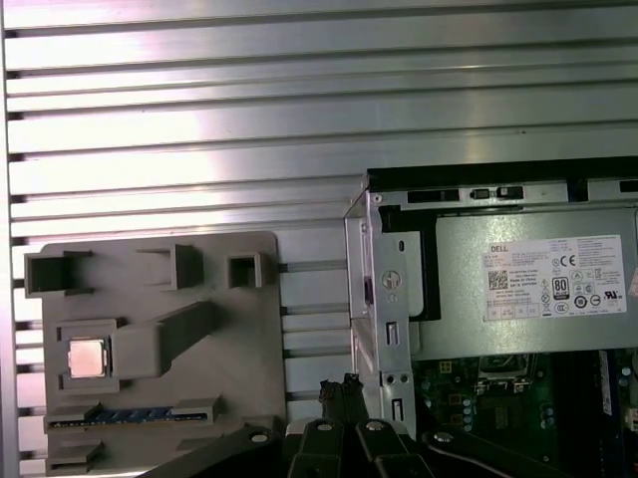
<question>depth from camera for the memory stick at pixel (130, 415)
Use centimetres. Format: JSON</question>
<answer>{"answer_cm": 34.5}</answer>
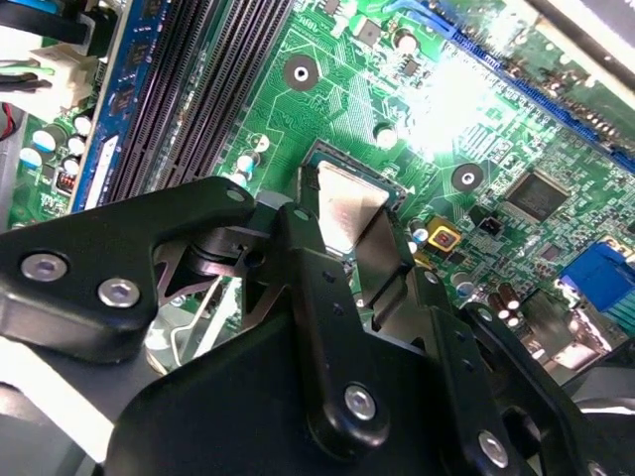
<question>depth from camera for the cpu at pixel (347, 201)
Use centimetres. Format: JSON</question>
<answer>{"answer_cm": 15.5}</answer>
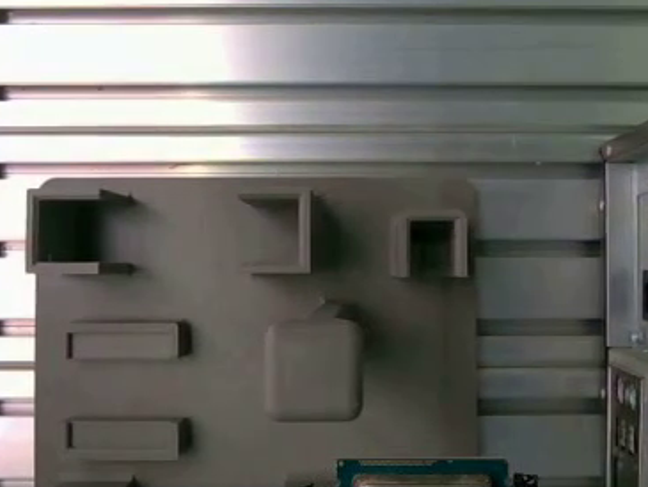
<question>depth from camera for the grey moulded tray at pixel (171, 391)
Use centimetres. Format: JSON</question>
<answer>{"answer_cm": 35.3}</answer>
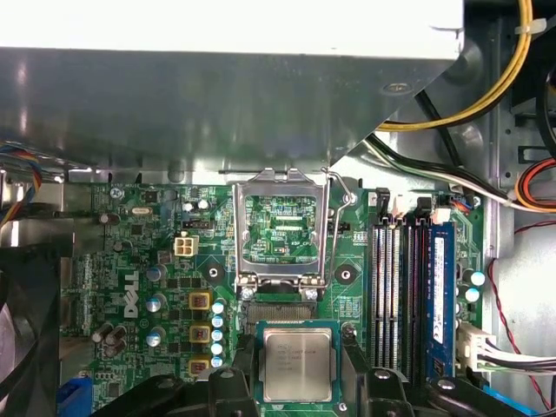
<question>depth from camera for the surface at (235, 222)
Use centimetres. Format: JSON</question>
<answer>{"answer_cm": 19.0}</answer>
